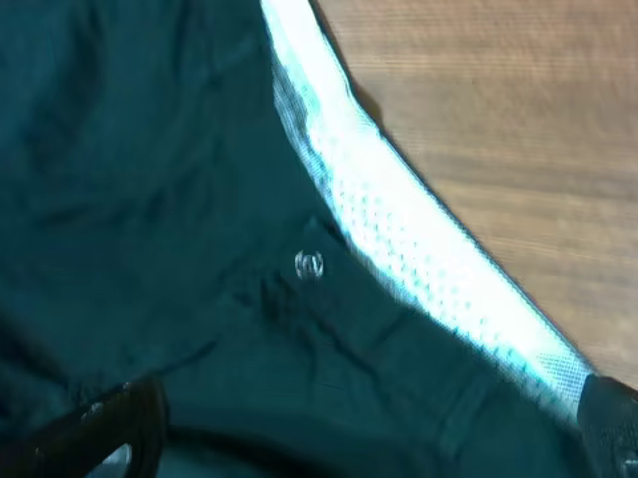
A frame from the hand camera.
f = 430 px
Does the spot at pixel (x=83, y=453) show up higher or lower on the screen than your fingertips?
lower
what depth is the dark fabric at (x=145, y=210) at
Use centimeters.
~26.6 centimetres
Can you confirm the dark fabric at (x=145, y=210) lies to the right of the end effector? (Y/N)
N
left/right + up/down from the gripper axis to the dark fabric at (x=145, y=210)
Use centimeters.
left 14.8 centimetres, down 2.4 centimetres
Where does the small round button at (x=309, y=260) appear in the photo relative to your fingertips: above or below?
above
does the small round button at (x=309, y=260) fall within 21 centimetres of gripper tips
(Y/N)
Y
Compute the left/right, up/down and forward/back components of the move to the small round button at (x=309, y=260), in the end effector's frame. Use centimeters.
left 4.1 centimetres, down 3.9 centimetres, forward 13.9 centimetres
